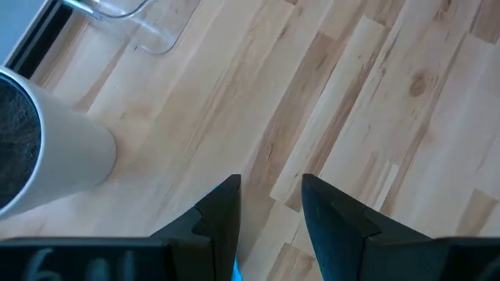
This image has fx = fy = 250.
[INFO] the white plant pot @ <76, 153> forward separation from the gripper tips along the tool axis: 4.9 in
[INFO] the white plant pot @ <76, 153> left or right of hand: Left
